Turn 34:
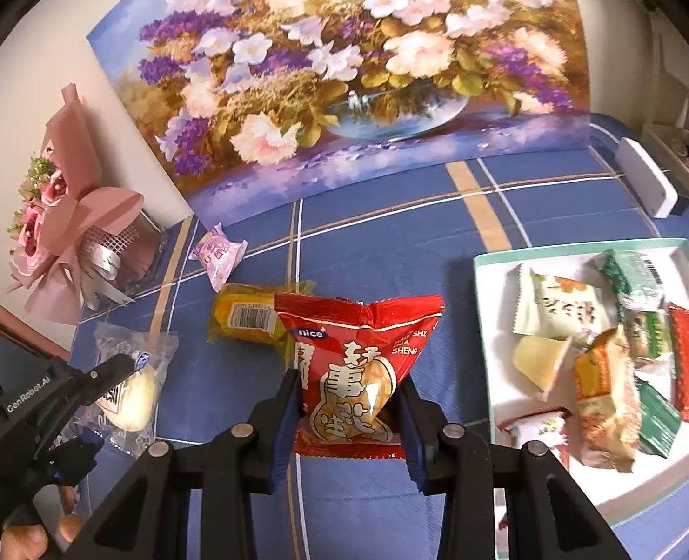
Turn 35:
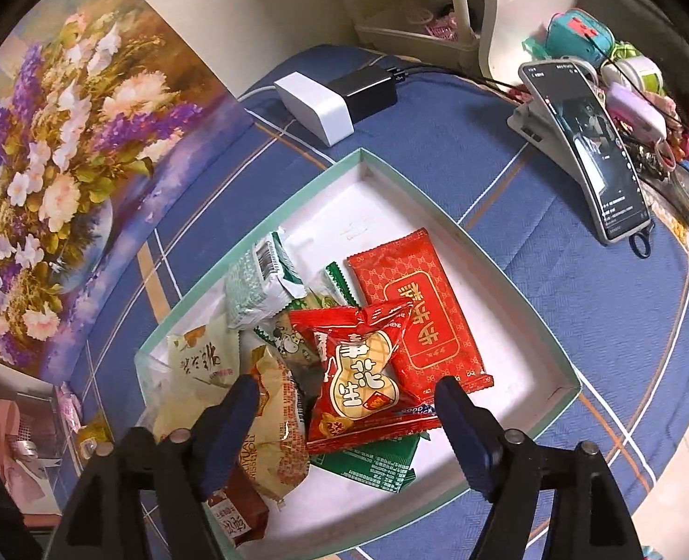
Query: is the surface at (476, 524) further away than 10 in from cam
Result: No
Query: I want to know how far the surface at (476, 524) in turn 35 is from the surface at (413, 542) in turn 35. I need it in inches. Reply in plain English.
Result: approx 1.8 in
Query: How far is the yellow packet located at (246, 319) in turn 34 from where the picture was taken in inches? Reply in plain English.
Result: I'd estimate 9.7 in.
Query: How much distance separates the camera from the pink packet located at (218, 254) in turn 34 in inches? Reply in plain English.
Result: Looks like 12.4 in.
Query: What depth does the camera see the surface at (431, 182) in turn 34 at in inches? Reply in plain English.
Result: Somewhere near 12.4 in.
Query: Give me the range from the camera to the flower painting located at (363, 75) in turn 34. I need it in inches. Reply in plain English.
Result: 10.0 in.
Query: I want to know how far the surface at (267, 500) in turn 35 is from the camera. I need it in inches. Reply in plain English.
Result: Roughly 6.8 in from the viewpoint.
